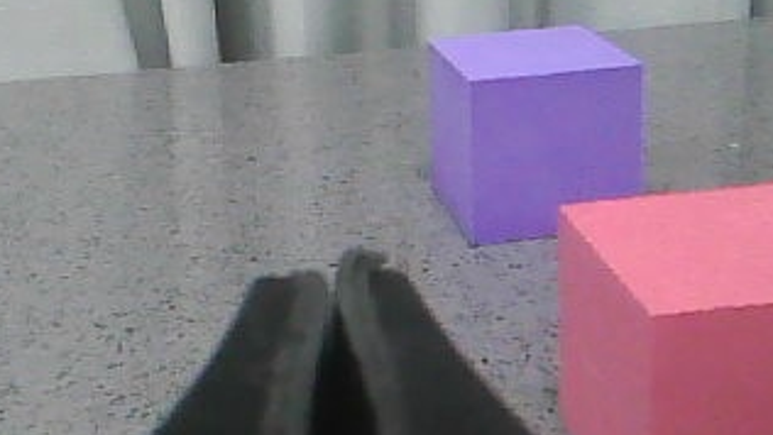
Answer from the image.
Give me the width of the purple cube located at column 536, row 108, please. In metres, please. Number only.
0.074
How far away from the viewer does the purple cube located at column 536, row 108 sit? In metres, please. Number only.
0.400
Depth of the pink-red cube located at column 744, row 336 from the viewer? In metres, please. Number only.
0.239
